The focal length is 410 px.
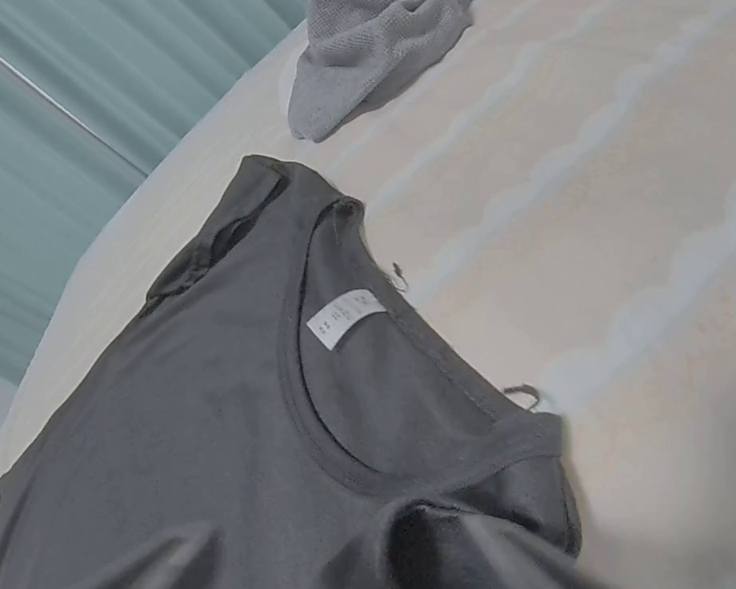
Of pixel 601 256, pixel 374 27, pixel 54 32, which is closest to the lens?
pixel 601 256

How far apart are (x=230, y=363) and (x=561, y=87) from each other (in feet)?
0.770

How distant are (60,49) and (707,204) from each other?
5.736ft

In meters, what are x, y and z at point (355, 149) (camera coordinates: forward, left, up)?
(0.290, 0.008, 0.104)

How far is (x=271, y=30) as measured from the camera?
1.280 m

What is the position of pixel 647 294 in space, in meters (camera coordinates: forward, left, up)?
(0.117, -0.087, 0.001)

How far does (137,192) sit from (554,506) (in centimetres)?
126.4

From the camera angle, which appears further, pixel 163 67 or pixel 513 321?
pixel 163 67

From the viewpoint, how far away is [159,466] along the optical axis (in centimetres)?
21.7

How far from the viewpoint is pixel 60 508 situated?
0.890 ft

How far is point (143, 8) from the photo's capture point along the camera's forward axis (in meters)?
1.118

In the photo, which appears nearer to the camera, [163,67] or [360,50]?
[360,50]

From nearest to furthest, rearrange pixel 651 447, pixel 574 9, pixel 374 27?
pixel 651 447 → pixel 574 9 → pixel 374 27

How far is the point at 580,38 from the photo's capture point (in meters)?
0.206

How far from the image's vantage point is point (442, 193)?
0.204m

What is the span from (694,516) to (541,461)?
0.138 feet

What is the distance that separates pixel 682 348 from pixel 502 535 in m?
0.072

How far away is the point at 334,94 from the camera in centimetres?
31.8

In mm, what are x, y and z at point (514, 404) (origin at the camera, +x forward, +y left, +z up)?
(121, -45, -33)

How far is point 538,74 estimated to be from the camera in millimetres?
210

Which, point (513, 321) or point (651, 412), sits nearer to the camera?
point (651, 412)

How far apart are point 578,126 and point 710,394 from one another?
12.9 centimetres

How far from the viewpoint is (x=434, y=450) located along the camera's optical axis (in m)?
0.124
